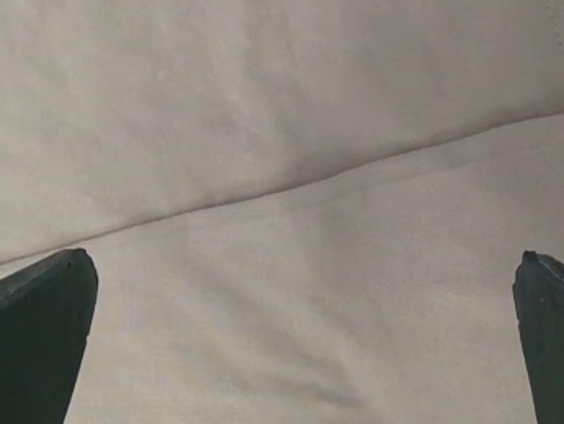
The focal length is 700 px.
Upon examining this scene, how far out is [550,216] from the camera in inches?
7.44

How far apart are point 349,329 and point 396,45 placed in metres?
0.087

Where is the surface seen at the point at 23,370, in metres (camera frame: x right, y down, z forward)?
(-0.043, 0.026, 0.120)

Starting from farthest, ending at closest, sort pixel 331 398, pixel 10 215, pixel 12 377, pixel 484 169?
1. pixel 10 215
2. pixel 331 398
3. pixel 484 169
4. pixel 12 377

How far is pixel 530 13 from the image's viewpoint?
18.2cm

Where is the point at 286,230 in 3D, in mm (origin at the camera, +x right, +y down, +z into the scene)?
(2, 5, 217)

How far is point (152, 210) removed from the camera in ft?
0.764

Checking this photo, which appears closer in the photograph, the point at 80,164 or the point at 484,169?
the point at 484,169

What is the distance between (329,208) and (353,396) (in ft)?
0.195

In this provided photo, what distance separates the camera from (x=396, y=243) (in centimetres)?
20.6

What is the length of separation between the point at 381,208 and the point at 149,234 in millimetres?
78

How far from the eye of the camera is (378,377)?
0.215 m

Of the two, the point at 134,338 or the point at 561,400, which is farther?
the point at 134,338

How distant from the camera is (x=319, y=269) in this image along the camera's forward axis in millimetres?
215

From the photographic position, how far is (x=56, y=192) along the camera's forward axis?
0.244 meters

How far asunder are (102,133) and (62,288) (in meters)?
0.107

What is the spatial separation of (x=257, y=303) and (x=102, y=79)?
88mm

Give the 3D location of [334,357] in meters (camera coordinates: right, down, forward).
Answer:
(0.017, 0.045, 0.219)

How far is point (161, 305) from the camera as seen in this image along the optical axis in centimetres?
23.7

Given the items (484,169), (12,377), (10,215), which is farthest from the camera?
(10,215)

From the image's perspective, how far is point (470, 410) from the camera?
0.207 m

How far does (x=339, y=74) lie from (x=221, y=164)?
47mm

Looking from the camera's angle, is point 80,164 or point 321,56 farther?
point 80,164
